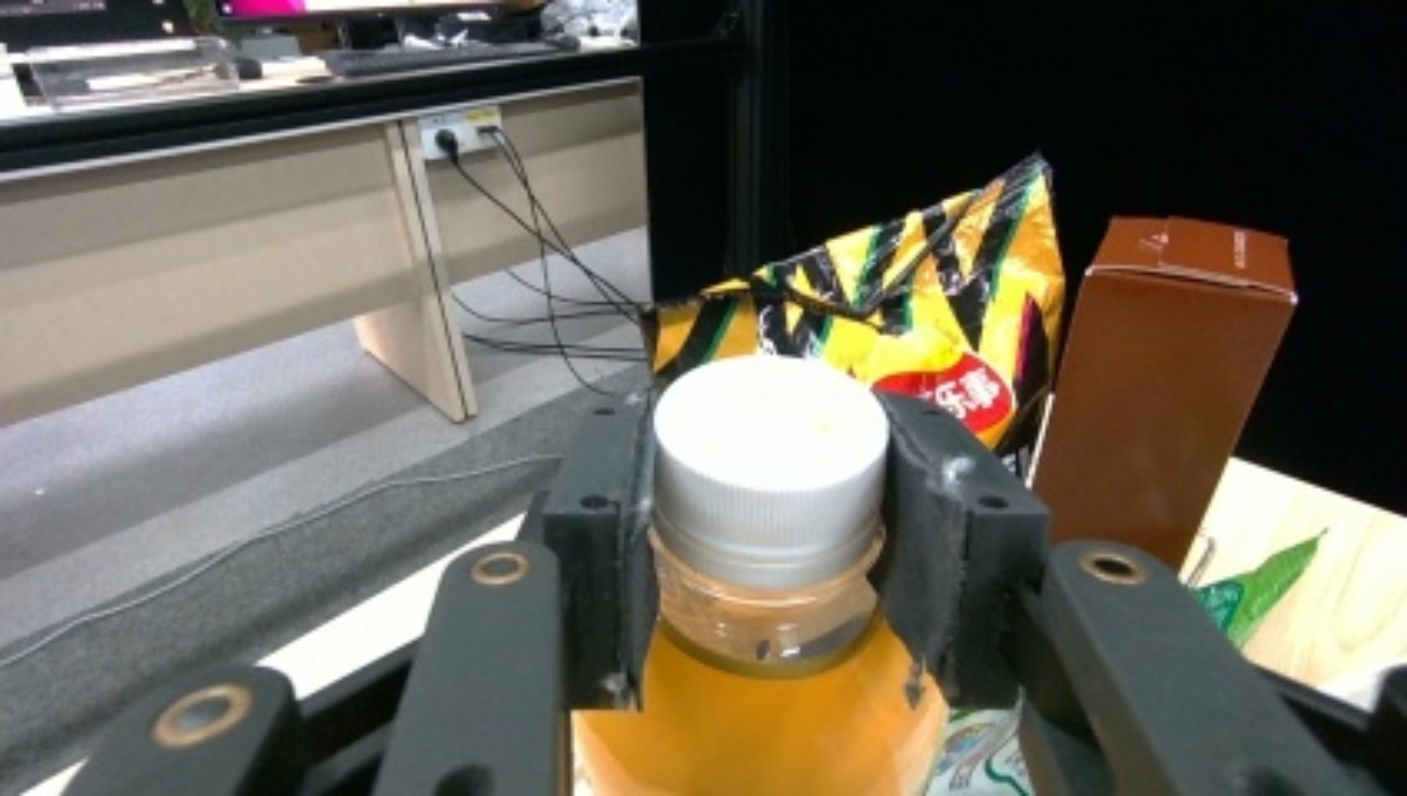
How far into the scene is the crisp bag, counting from the camera?
9.5 inches
Which of the white cap or the brown box is the shorter distance from the camera?
the white cap
Planning a pinch grasp on the white cap: how wide is it?
1.0 inches
